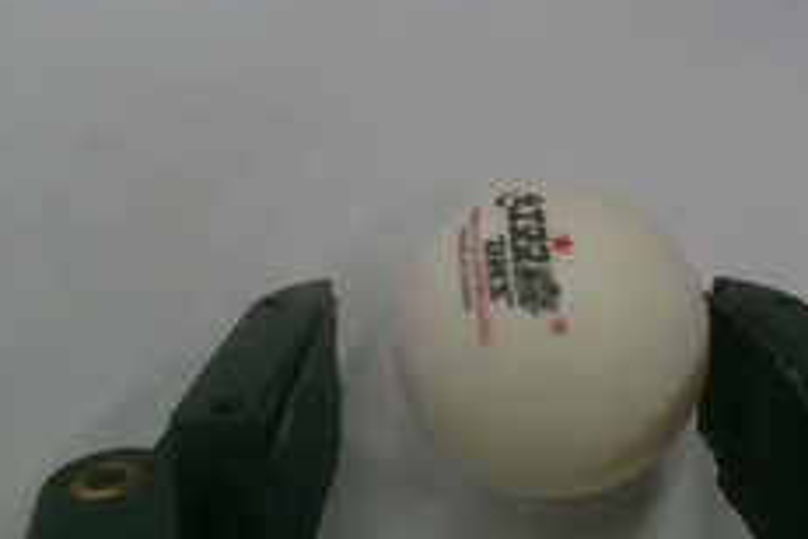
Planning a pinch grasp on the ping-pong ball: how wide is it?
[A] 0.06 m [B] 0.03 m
[B] 0.03 m
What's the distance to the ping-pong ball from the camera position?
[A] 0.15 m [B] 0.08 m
[B] 0.08 m
